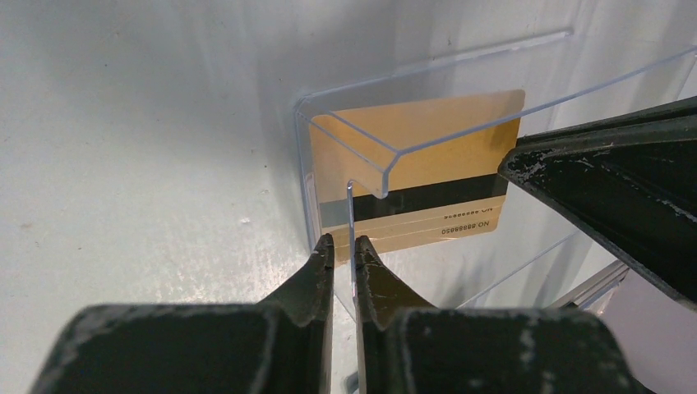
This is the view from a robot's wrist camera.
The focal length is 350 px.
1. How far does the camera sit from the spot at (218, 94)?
12.1 cm
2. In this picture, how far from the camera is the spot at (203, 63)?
11.4 cm
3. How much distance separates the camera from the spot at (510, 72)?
20.2 cm
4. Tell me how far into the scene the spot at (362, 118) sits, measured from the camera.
14.1 cm
